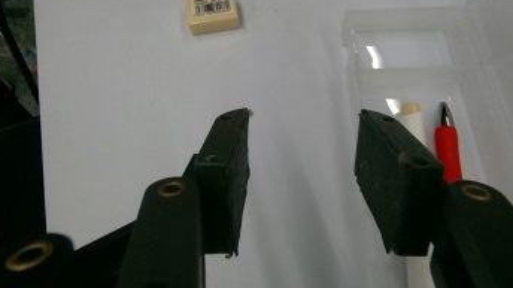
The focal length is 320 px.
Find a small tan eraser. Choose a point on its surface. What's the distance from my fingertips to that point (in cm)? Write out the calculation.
Where the fingertips would meet: at (296, 135), depth: about 11.2 cm
Small tan eraser: at (211, 9), depth: about 20.8 cm
Forward = object depth - fingertip depth = 20.8 - 11.2 = 9.6 cm
Right of the fingertips: about -4.7 cm
Down from the fingertips: about -7.4 cm
Distance = sqrt(forward^2 + right^2 + down^2) = sqrt(9.6^2 + (-4.7)^2 + (-7.4)^2) = 13.0 cm
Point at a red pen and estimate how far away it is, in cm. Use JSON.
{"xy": [446, 136], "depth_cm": 17.1}
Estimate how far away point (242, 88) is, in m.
0.199
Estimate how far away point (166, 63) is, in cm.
20.7
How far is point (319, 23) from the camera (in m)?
0.216
